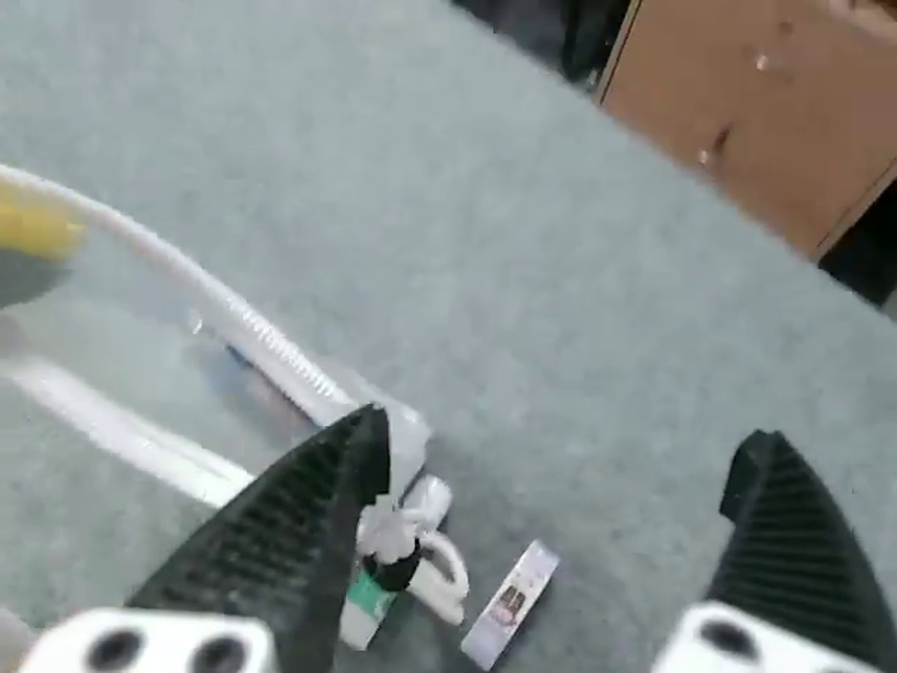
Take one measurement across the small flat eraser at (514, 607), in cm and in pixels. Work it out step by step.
Actual size: about 1.7 cm
Opposite edges: (495, 594), (526, 615)
Size in pixels = sqrt((526 - 495)^2 + (615 - 594)^2) = 37 px
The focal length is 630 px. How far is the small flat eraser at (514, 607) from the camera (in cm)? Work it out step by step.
Distance = focal length * actual size / size in pixels = 630 * 1.7 / 37 = 28.9 cm
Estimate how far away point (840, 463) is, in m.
0.367
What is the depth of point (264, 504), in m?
0.099
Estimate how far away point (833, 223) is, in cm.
106.2
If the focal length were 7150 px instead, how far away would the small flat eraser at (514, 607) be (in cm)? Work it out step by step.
Distance = focal length * actual size / size in pixels = 7150 * 1.7 / 37 = 328.5 cm
